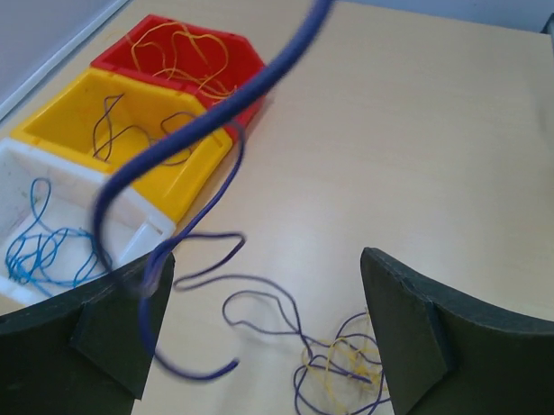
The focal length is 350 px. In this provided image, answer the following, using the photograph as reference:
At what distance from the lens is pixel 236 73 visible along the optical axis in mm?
466

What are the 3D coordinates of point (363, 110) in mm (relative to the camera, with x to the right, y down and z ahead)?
(116, -130, 473)

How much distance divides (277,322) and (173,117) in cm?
24.8

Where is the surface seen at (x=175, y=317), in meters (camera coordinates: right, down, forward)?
(-0.094, 0.101, 0.322)

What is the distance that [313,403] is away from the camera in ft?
0.927

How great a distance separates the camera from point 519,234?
0.367 m

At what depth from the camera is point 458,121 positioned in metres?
0.461

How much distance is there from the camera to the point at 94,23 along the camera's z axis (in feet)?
1.955

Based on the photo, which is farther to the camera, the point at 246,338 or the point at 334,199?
the point at 334,199

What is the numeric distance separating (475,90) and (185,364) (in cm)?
50.8

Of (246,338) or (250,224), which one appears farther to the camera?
(250,224)

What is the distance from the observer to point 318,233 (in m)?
0.369

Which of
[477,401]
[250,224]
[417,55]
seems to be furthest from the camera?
[417,55]

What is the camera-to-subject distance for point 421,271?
345 millimetres

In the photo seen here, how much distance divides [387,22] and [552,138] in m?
0.315

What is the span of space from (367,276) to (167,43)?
0.446m

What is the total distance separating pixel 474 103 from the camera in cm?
48.1

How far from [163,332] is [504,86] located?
1.795ft

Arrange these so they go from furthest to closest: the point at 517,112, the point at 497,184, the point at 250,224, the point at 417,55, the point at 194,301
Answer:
the point at 417,55, the point at 517,112, the point at 497,184, the point at 250,224, the point at 194,301

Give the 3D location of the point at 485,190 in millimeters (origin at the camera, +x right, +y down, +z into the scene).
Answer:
(239, -20, 400)

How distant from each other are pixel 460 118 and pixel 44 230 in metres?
0.517

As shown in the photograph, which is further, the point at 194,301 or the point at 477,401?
the point at 194,301

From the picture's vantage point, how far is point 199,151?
0.372 m
